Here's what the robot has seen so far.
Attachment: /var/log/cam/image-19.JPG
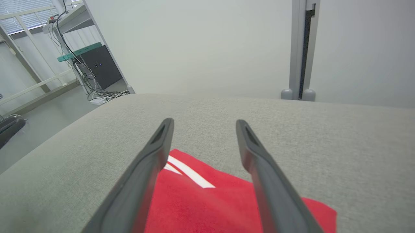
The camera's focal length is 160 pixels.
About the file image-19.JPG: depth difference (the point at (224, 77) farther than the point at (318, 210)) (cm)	55.6
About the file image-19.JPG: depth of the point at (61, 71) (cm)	209.9
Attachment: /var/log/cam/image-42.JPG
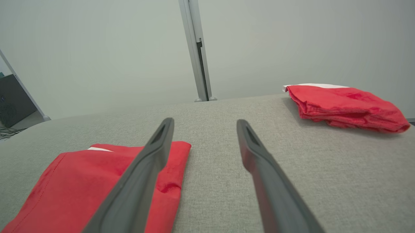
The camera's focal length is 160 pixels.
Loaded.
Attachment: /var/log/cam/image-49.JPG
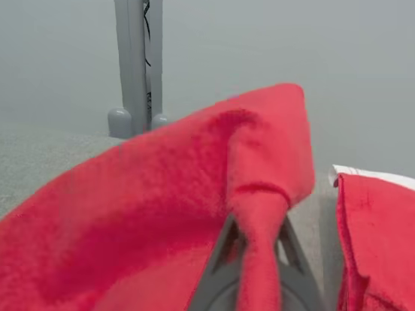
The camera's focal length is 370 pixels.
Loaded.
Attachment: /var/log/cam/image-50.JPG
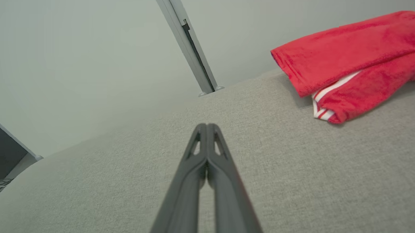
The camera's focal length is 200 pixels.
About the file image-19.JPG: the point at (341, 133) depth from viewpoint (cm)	22.4
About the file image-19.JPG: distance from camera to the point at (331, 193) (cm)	15.8
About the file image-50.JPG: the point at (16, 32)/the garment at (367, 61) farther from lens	point at (16, 32)
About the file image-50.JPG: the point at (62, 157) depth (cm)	53.2
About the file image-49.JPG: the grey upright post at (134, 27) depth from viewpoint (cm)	57.6
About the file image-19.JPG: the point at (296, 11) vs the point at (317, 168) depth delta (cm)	26.7
